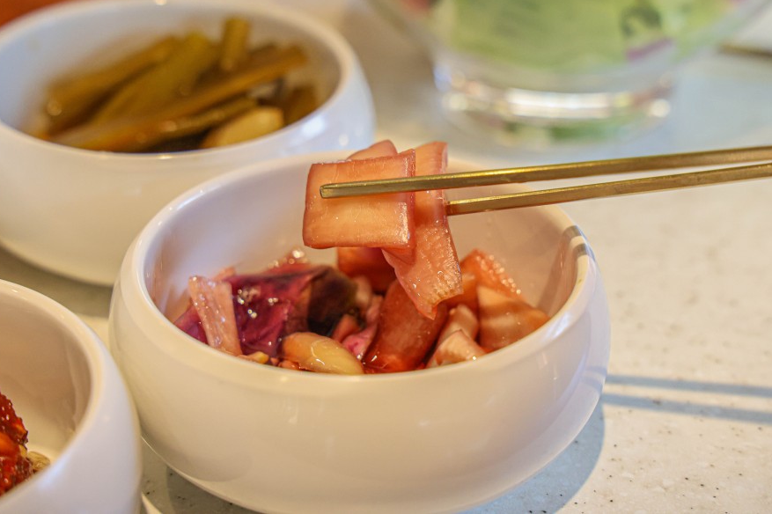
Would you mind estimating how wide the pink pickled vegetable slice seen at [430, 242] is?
The pink pickled vegetable slice seen at [430, 242]: about 0.6 inches.
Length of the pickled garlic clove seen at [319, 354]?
It measures roughly 0.7 inches.
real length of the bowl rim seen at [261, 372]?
Roughly 3.7 inches at its longest.
